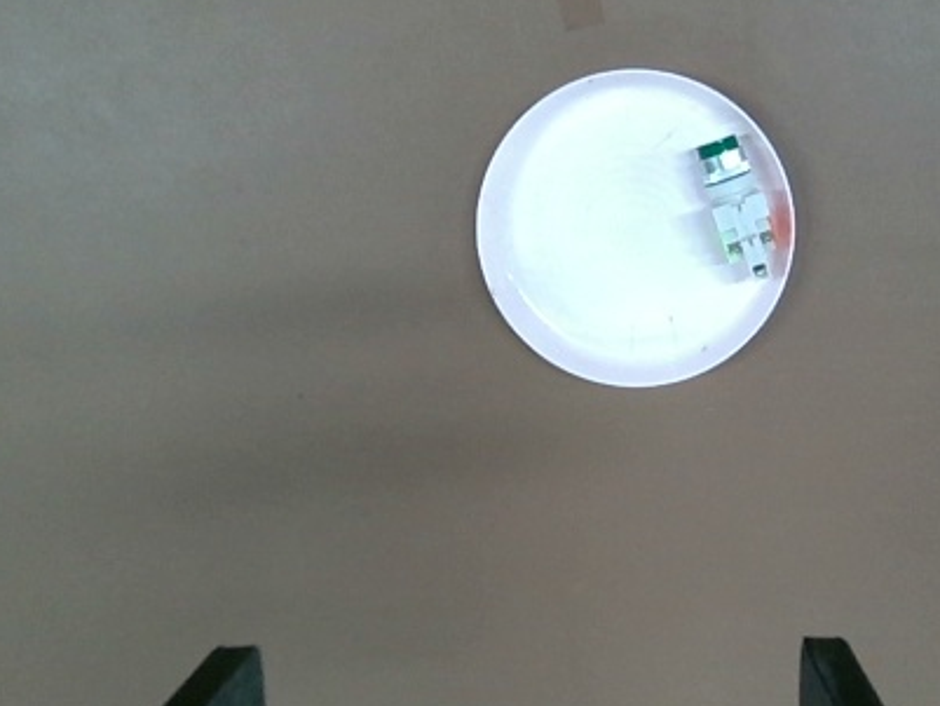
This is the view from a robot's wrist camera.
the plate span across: 18 centimetres
